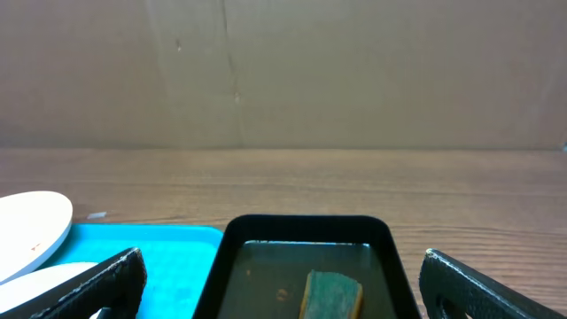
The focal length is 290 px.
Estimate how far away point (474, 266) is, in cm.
31.6
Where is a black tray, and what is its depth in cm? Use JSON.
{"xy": [275, 247], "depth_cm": 35.7}
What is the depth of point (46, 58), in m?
0.611
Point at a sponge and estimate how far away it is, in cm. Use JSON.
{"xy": [331, 301], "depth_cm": 25.4}
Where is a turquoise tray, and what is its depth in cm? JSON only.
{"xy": [178, 247], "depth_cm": 36.6}
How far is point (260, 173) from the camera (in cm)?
54.3
